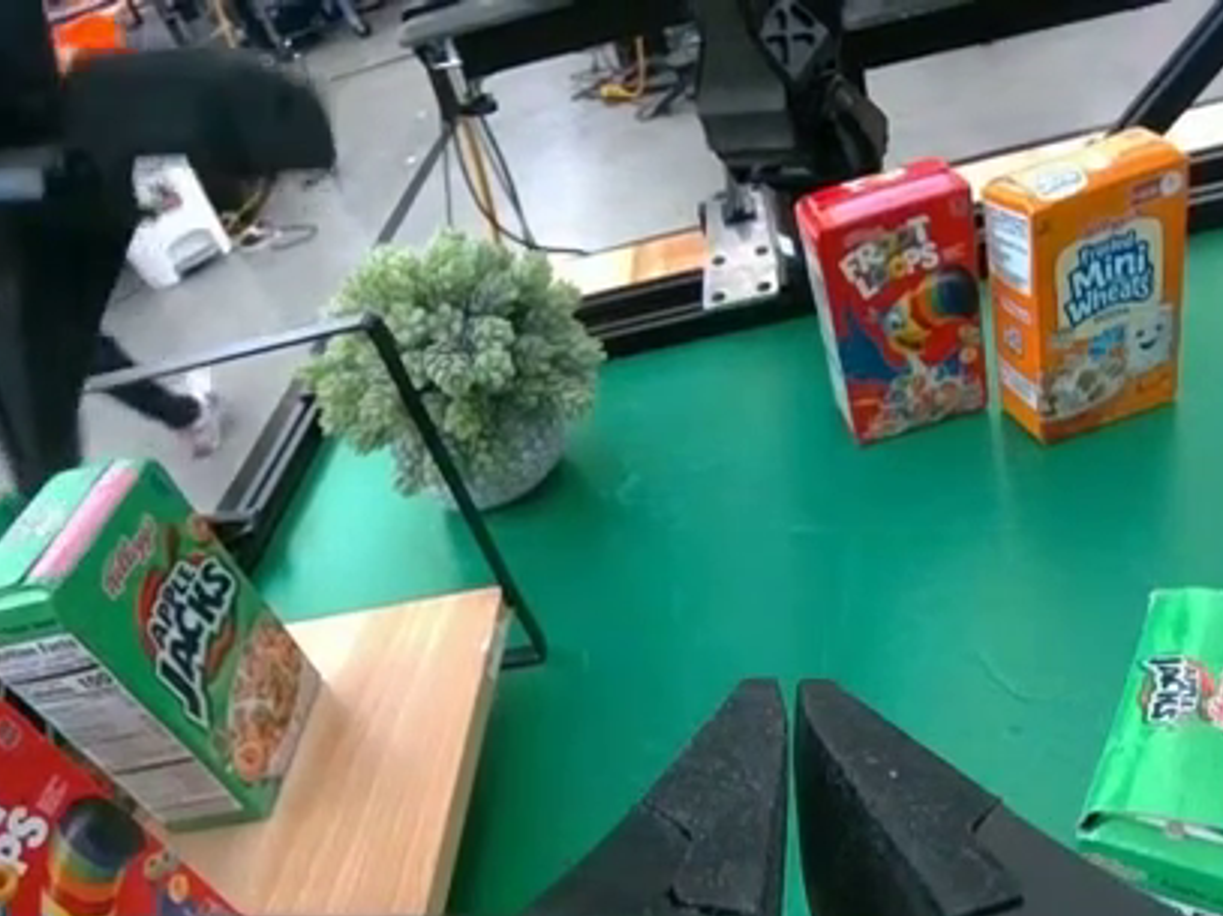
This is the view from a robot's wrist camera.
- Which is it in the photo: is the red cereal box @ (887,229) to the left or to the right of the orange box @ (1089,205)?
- Left.
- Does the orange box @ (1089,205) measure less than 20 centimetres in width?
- Yes.
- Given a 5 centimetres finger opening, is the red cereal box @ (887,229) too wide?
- Yes.
